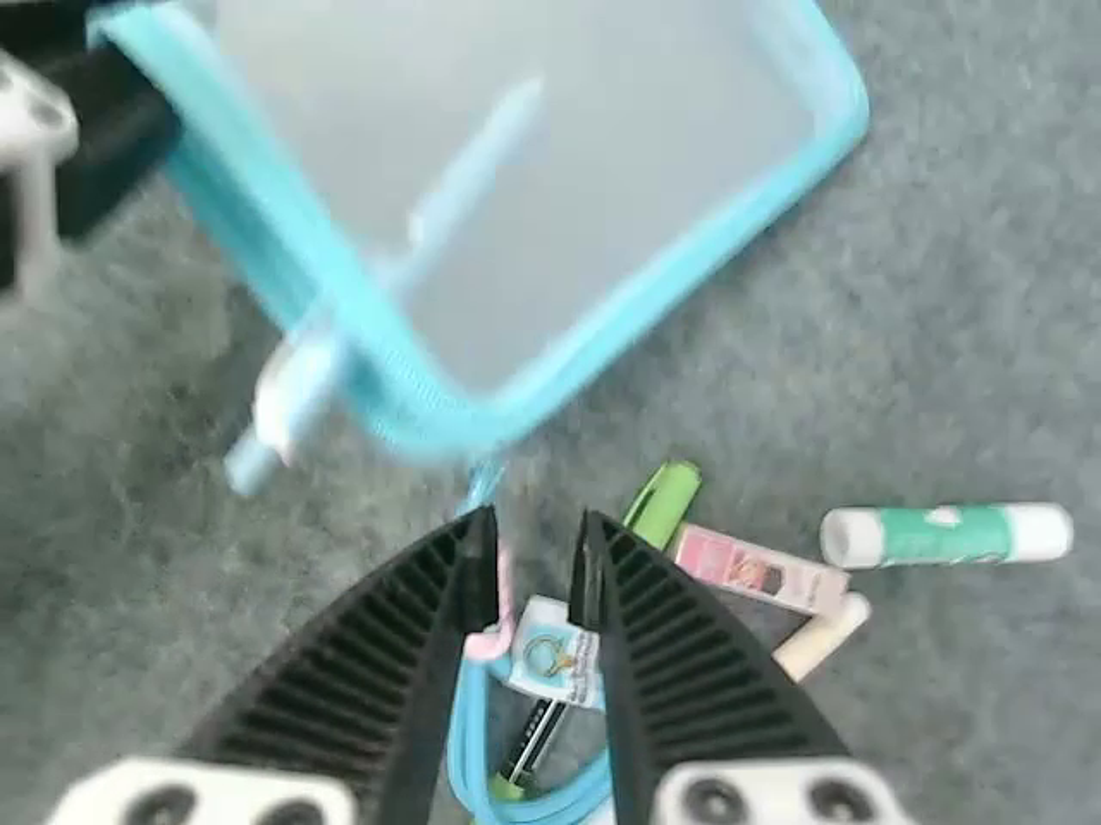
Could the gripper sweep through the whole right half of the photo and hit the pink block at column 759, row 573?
Yes
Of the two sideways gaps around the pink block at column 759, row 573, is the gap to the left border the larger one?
Yes
